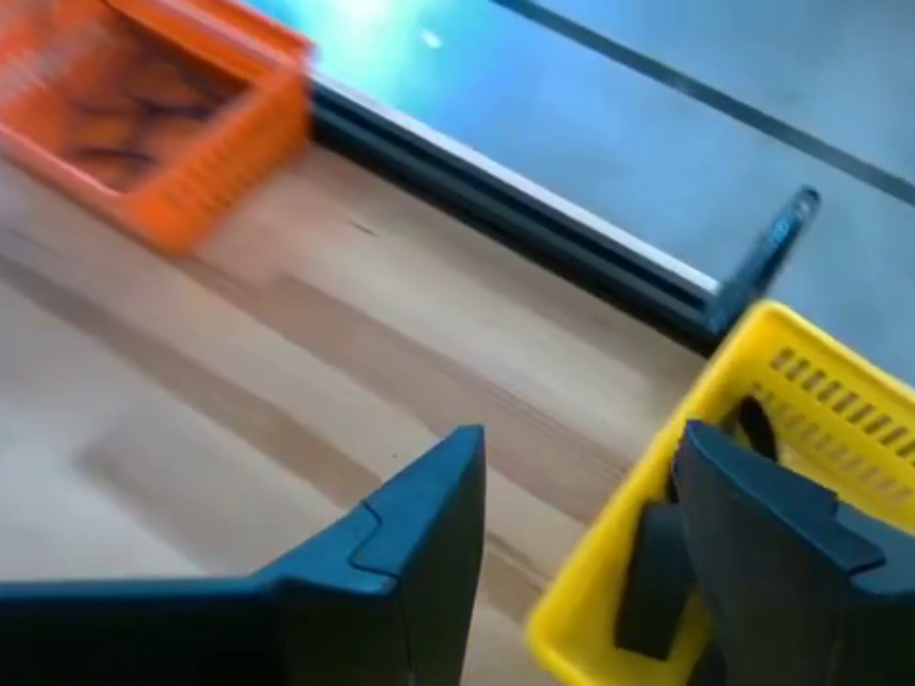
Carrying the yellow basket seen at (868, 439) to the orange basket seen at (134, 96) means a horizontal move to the left in the frame.
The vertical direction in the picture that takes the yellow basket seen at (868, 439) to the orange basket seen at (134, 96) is up.
